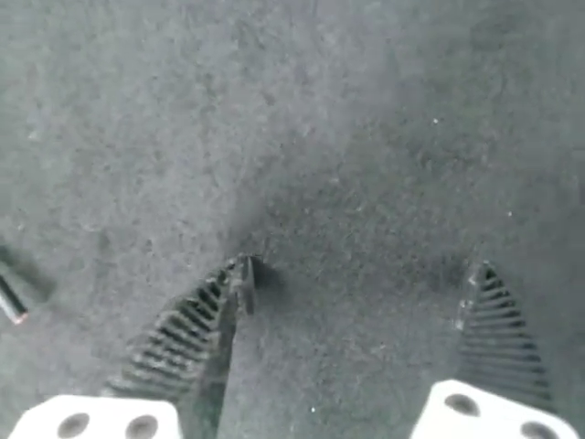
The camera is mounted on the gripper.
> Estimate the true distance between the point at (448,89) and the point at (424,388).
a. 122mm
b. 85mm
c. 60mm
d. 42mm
b. 85mm
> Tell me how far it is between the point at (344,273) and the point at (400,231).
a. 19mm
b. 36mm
a. 19mm
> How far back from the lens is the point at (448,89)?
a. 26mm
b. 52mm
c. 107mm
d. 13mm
c. 107mm
